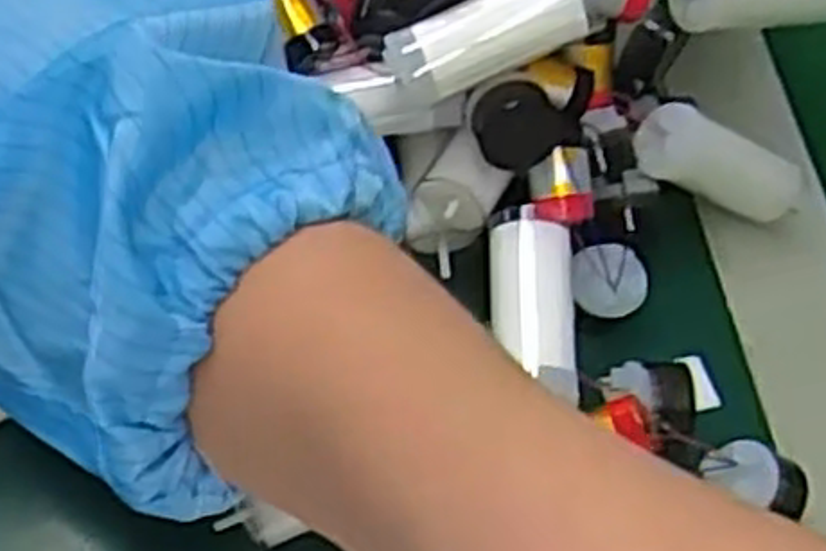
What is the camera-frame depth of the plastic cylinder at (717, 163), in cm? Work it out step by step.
Edge pixels: (639, 123), (792, 211)
Actual span parallel to the image plane ≈ 5.0 cm
Apparent span = √((792 − 639)² + (211 − 123)²) = 177 px
Focal length ≈ 1210 px
Distance from the camera = focal length × actual span / apparent span = 1210 × 5.0 / 177 = 34.2 cm
